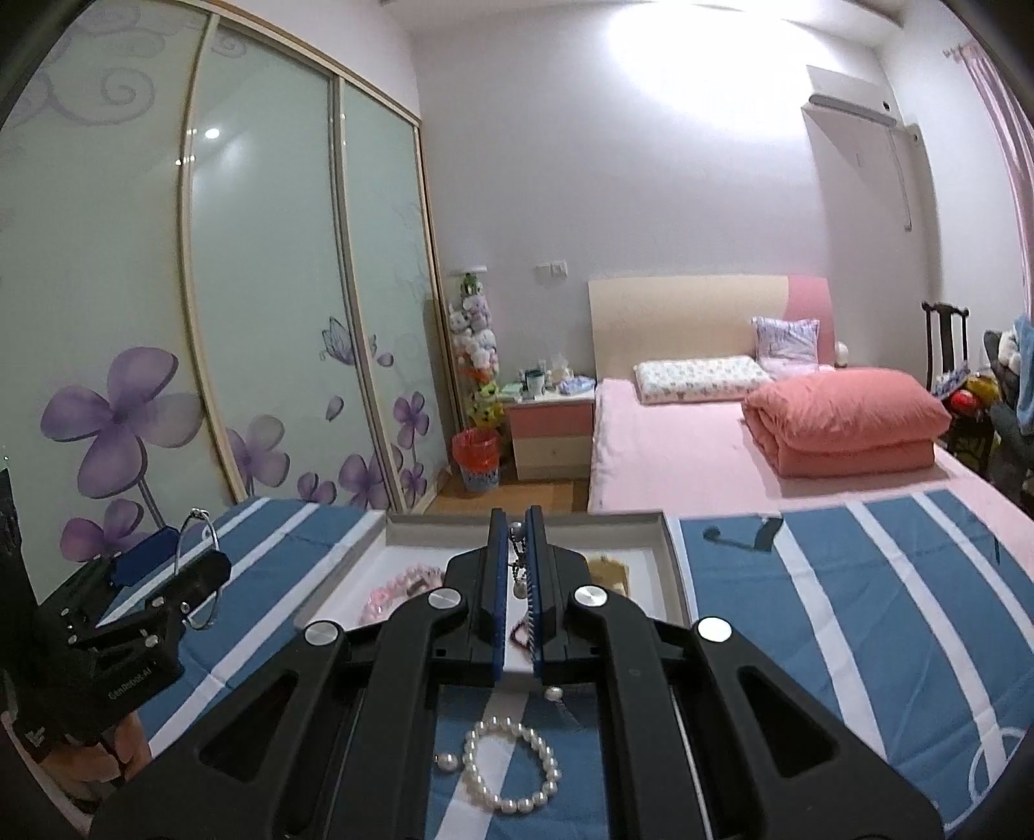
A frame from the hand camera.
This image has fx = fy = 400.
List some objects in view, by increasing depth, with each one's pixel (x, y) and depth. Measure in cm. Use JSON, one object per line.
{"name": "pink bead bracelet", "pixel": [382, 601], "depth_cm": 34.4}
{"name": "white tray", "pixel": [642, 542], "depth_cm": 39.4}
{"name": "white patterned pillow", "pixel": [734, 377], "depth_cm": 164.7}
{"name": "white patterned pillow", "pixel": [797, 340], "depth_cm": 172.9}
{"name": "red trash bin", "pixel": [476, 451], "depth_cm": 204.8}
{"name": "white nightstand", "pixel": [552, 433], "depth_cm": 205.2}

